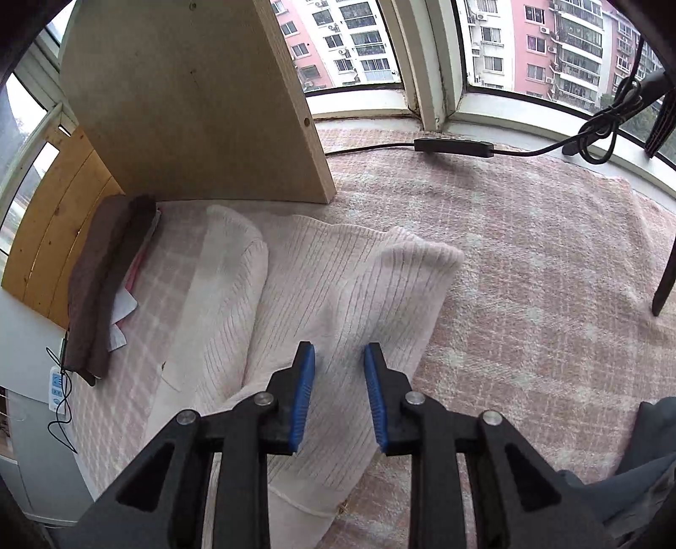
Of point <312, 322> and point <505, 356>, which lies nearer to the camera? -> point <505, 356>
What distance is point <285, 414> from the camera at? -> around 7.3 cm
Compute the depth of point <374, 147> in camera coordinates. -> around 23.5 cm
